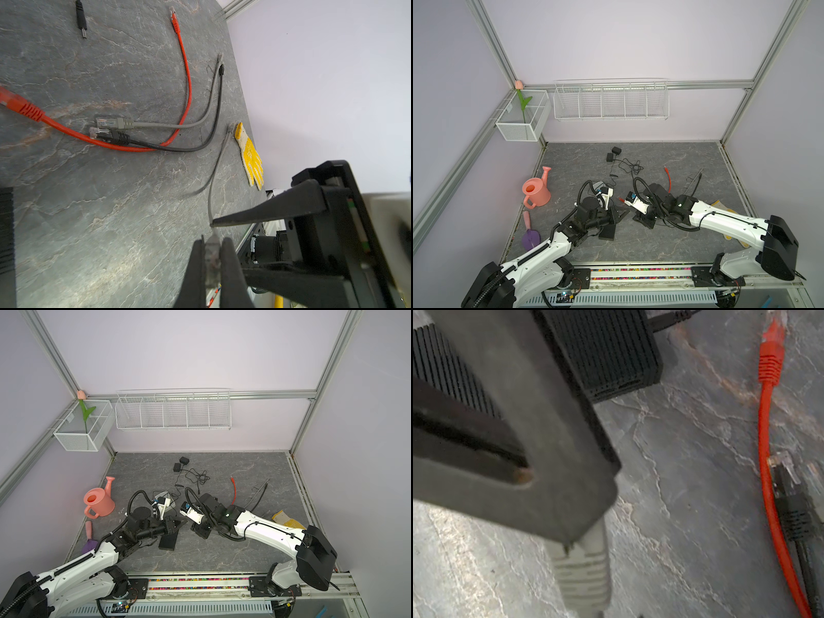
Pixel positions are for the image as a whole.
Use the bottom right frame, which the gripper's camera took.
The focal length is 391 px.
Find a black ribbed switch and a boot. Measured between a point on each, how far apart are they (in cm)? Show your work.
Black ribbed switch: pixel (607, 333), depth ≈ 21.6 cm
Boot: pixel (581, 580), depth ≈ 8.1 cm
Offset across the image ≈ 7.9 cm
Depth offset = 21.6 − 8.1 = 13.5 cm
Straight-line distance = √(offset across the image² + depth offset²) = √(7.9² + 13.5²) = 15.6 cm
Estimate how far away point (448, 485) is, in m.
0.069
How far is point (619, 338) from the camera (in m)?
0.213
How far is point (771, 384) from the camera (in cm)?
22.2
